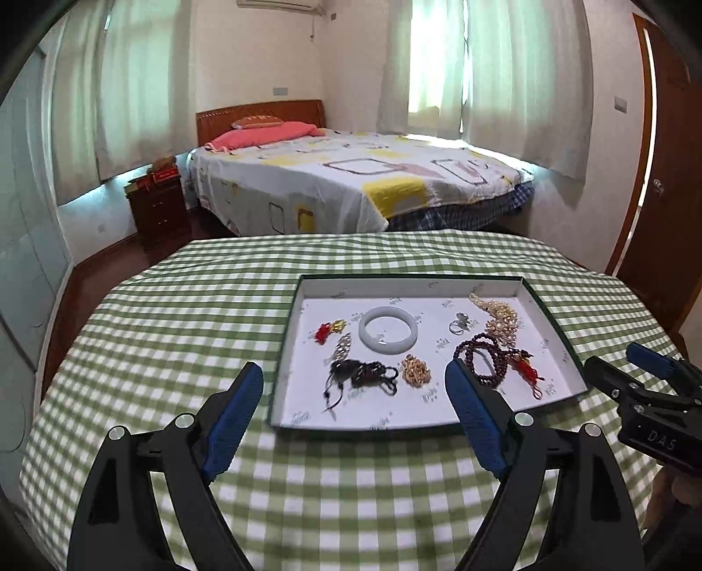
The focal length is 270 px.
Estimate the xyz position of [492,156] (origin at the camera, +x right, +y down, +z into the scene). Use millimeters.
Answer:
(888, -888, 1410)

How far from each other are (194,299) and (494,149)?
5.913 feet

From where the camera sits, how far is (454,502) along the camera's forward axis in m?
0.159

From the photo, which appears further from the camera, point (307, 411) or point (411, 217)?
point (411, 217)

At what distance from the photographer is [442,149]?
140.6cm

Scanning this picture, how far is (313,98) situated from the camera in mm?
2310

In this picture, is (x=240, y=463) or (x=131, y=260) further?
(x=131, y=260)

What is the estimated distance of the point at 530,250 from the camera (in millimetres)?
541

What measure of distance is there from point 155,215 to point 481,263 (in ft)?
6.921

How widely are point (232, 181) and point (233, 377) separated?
1116 millimetres

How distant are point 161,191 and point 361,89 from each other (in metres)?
1.930

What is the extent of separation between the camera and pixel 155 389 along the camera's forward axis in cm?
23.2

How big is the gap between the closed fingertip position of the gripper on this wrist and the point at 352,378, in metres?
0.138

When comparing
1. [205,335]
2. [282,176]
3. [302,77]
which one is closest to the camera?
[205,335]

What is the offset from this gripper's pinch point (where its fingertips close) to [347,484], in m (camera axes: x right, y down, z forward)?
(-0.005, 0.118, 0.048)

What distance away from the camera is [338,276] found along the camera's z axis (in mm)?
352

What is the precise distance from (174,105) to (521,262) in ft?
8.145

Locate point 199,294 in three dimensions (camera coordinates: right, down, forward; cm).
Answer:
(-24.3, 0.0, 37.4)

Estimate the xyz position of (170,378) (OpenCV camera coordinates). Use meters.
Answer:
(-0.212, 0.098, 0.247)

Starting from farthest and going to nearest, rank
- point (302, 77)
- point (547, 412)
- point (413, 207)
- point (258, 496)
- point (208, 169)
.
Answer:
point (302, 77) > point (208, 169) > point (413, 207) > point (547, 412) > point (258, 496)

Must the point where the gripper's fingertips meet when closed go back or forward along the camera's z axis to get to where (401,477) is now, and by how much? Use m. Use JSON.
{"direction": "forward", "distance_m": 0.051}

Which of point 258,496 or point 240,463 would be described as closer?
point 258,496

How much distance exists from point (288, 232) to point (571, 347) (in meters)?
0.825

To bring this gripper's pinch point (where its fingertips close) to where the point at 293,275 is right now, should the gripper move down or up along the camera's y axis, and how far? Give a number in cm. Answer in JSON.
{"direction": "up", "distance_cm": 6.4}

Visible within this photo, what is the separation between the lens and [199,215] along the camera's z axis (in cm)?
201.1

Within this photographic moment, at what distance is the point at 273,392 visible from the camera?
8.45 inches

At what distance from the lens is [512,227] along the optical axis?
63.11 inches
